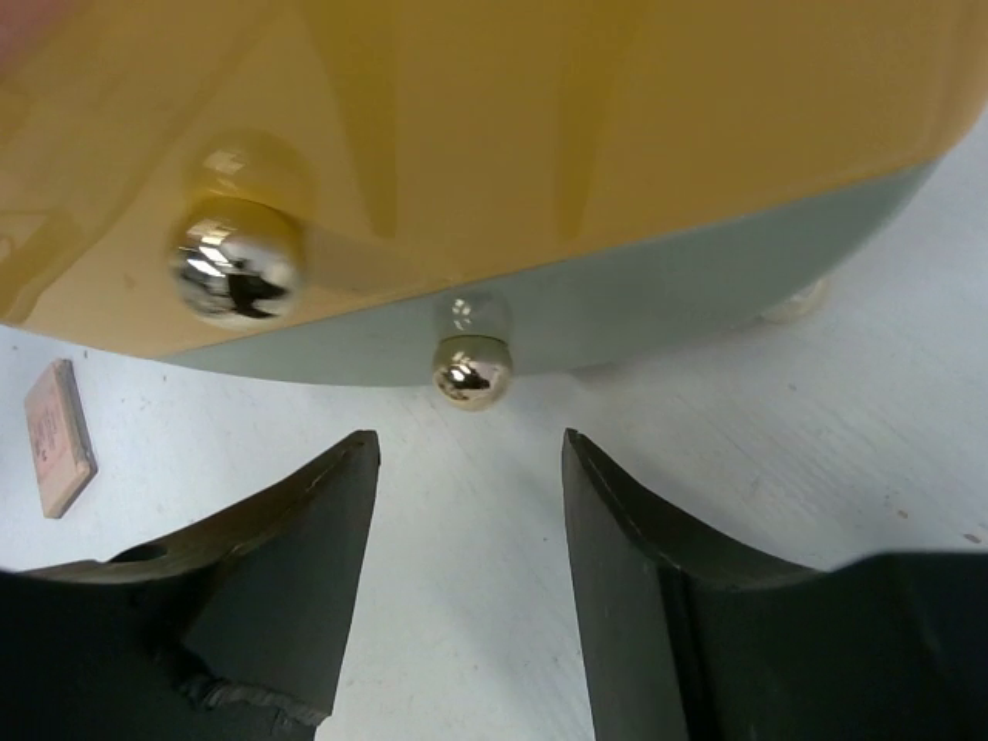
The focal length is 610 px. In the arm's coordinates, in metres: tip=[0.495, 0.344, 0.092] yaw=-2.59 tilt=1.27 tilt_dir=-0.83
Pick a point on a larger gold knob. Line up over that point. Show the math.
Larger gold knob: pixel (235, 266)
Spot straight below the gripper: (577, 484)
Error right in the picture ≈ -0.006 m
Error up in the picture ≈ 0.019 m
Picture right, in the arm's axes = (cos(yaw), sin(yaw)) = (cos(-2.59), sin(-2.59)) = (-0.852, -0.524)
Picture up, in the arm's axes = (-sin(yaw), cos(yaw)) = (0.524, -0.852)
Move = error right * picture right + error up * picture up = -0.006 * (-0.852, -0.524) + 0.019 * (0.524, -0.852) = (0.015, -0.013) m
New position = tip + move = (0.495, 0.344) + (0.015, -0.013) = (0.510, 0.331) m
Distance to move = sqrt(0.015^2 + (-0.013)^2) = 0.01985 m
Already lined up (within 0.02 m)? 0.01985 < 0.02, so yes
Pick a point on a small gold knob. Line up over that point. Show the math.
Small gold knob: pixel (471, 375)
Spot straight below the gripper: (577, 484)
Error right in the picture ≈ 0.004 m
Error up in the picture ≈ 0.016 m
Picture right, in the arm's axes = (cos(yaw), sin(yaw)) = (cos(-2.59), sin(-2.59)) = (-0.852, -0.524)
Picture up, in the arm's axes = (-sin(yaw), cos(yaw)) = (0.524, -0.852)
Move = error right * picture right + error up * picture up = 0.004 * (-0.852, -0.524) + 0.016 * (0.524, -0.852) = (0.005, -0.016) m
New position = tip + move = (0.495, 0.344) + (0.005, -0.016) = (0.500, 0.328) m
Distance to move = sqrt(0.005^2 + (-0.016)^2) = 0.017 m
Already lined up (within 0.02 m)? 0.017 < 0.02, so yes
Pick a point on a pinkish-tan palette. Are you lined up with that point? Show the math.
Pinkish-tan palette: pixel (59, 437)
Spot straight below the gripper: (577, 484)
Error right in the picture ≈ -0.357 m
Error up in the picture ≈ 0.054 m
Picture right, in the arm's axes = (cos(yaw), sin(yaw)) = (cos(-2.59), sin(-2.59)) = (-0.852, -0.524)
Picture up, in the arm's axes = (-sin(yaw), cos(yaw)) = (0.524, -0.852)
Move = error right * picture right + error up * picture up = -0.357 * (-0.852, -0.524) + 0.054 * (0.524, -0.852) = (0.332, 0.141) m
New position = tip + move = (0.495, 0.344) + (0.332, 0.141) = (0.827, 0.485) m
Distance to move = sqrt(0.332^2 + 0.141^2) = 0.361 m
Lined up (within 0.02 m)? 0.361 >= 0.02, so no
